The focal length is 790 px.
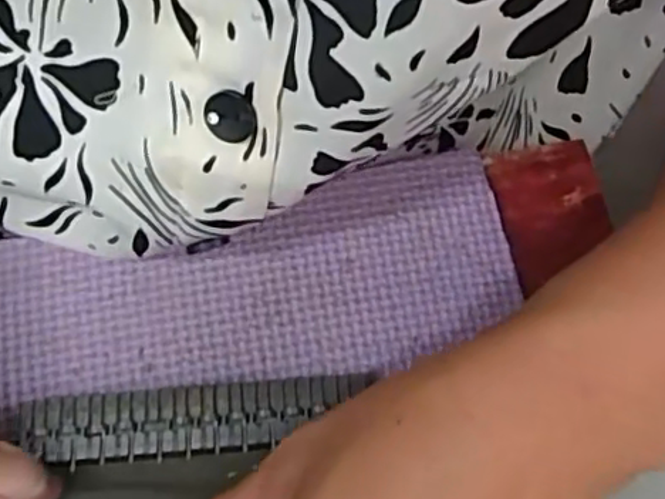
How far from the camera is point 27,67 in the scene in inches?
7.53

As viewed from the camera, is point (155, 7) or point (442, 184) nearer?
point (155, 7)

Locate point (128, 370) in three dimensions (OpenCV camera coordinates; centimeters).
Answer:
(-6.2, 3.7, 24.3)

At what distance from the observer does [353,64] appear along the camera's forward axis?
0.16m

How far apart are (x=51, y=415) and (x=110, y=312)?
36 millimetres

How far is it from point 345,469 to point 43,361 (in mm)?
118

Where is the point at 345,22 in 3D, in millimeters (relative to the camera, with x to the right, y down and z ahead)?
(3, -46, 161)

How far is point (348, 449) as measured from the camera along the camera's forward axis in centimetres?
17.2

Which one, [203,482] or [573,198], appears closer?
[203,482]

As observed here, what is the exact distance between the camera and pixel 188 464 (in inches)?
8.81

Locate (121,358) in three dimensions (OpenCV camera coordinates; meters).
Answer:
(-0.064, 0.033, 0.245)

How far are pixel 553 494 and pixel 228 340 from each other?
0.374 feet

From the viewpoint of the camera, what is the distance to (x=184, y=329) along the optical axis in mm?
248

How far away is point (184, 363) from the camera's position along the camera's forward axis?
0.24 metres

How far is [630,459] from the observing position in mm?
175

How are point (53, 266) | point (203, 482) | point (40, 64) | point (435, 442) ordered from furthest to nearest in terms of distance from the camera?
point (53, 266)
point (203, 482)
point (40, 64)
point (435, 442)

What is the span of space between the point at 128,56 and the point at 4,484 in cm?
11.0

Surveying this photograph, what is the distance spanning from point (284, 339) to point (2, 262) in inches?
3.62

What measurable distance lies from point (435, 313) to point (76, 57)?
0.427 ft

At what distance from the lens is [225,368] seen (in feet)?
0.80

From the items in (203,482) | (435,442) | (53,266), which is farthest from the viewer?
(53,266)

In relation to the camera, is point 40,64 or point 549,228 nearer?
point 40,64

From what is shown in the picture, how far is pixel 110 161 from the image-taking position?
19.3cm
